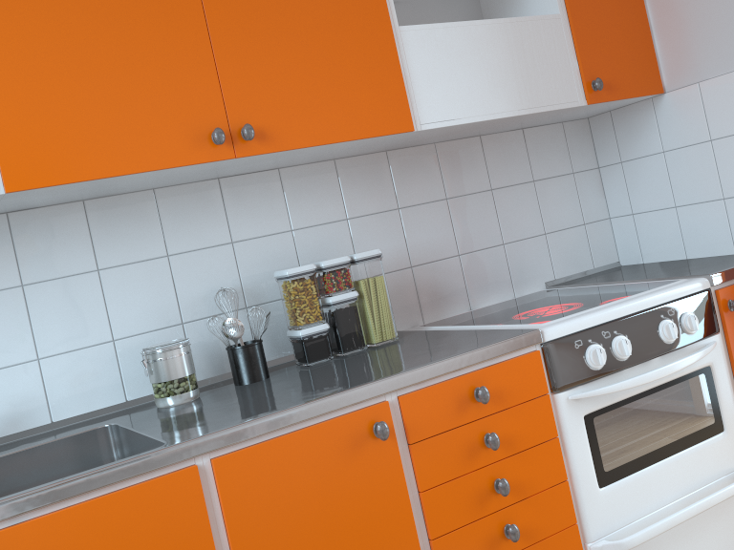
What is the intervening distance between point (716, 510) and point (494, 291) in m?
0.92

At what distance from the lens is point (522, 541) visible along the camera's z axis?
1.94m

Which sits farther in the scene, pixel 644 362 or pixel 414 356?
pixel 644 362

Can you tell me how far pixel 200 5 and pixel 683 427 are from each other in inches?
63.7

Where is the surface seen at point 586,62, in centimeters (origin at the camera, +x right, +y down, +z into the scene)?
(67, -65, 258)

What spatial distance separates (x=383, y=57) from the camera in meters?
2.22

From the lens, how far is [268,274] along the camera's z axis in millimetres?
2408

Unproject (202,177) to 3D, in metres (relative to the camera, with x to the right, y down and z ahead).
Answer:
(-0.44, -0.26, 2.25)

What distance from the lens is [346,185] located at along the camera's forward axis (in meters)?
2.55

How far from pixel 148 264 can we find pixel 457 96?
3.14 feet

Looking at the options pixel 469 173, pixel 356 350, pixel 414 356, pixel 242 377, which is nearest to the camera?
pixel 414 356

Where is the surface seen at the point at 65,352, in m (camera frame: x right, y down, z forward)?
(-0.76, 0.20, 2.13)

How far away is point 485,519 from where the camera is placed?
6.23ft

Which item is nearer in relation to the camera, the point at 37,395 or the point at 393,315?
the point at 37,395

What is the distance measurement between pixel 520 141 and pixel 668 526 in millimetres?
1348

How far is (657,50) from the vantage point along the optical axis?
274 cm

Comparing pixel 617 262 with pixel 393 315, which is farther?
pixel 617 262

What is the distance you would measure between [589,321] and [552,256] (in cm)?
86

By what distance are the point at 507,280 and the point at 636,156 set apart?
2.06 feet

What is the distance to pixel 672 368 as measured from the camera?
2143mm

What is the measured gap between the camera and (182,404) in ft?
6.73

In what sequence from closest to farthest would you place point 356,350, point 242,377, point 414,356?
point 414,356 < point 242,377 < point 356,350

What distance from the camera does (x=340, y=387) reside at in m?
1.81
